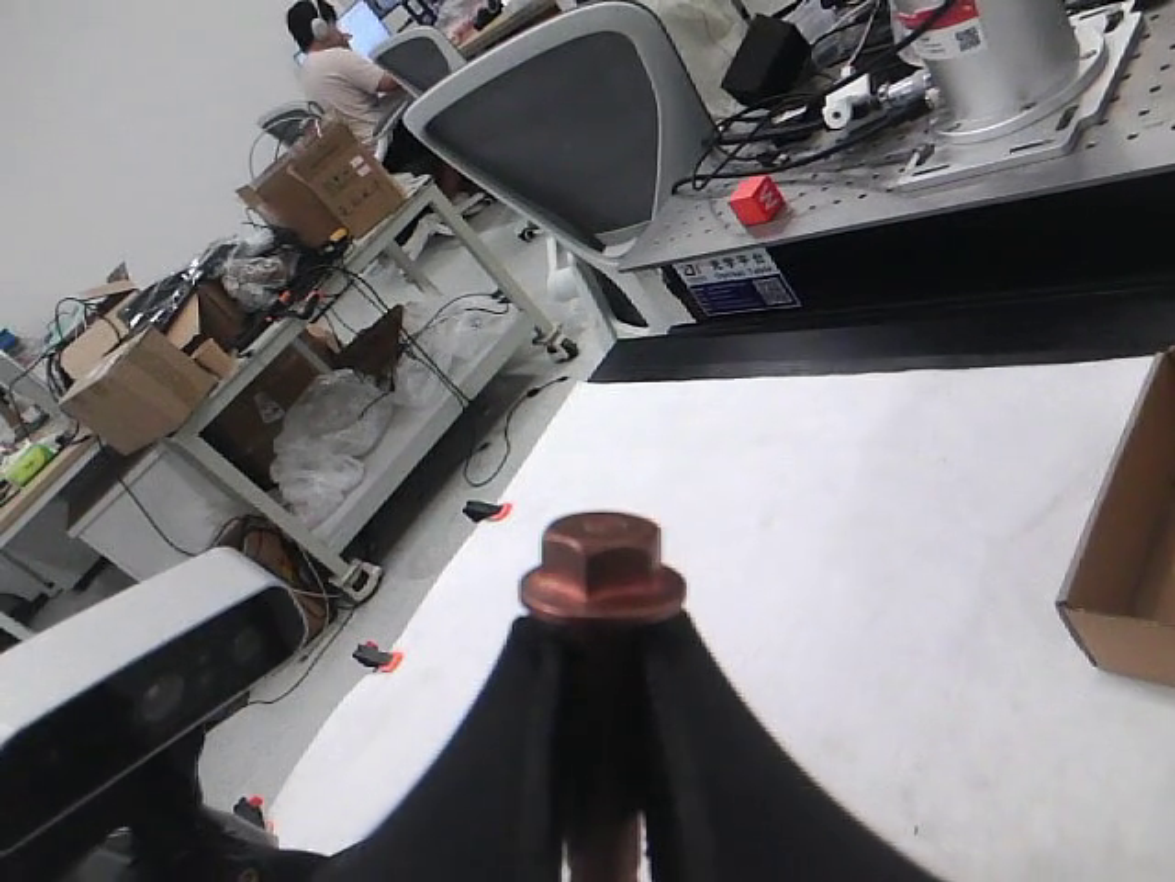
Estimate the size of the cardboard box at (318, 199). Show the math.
Actual size ≈ 26.2 cm
Opposite edges: (286, 225), (372, 157)
Apparent size = sqrt((372 - 286)^2 + (225 - 157)^2) = 110 px
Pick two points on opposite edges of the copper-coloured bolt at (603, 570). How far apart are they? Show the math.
Actual size ≈ 1.3 cm
Opposite edges: (603, 513), (603, 620)
Apparent size = 620 - 513 = 107 px
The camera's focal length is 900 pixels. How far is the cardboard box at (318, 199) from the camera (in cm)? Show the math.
Depth = focal length * actual size / apparent size = 900 * 26.2 / 110 = 214.4 cm
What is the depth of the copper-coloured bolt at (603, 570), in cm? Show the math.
Depth = focal length * actual size / apparent size = 900 * 1.3 / 107 = 10.9 cm
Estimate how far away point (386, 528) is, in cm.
231.4
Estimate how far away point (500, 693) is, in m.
0.093
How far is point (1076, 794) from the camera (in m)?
0.368
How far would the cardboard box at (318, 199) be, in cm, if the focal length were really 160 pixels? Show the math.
Depth = focal length * actual size / apparent size = 160 * 26.2 / 110 = 38.1 cm
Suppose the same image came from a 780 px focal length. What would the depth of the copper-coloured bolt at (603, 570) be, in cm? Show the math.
Depth = focal length * actual size / apparent size = 780 * 1.3 / 107 = 9.5 cm
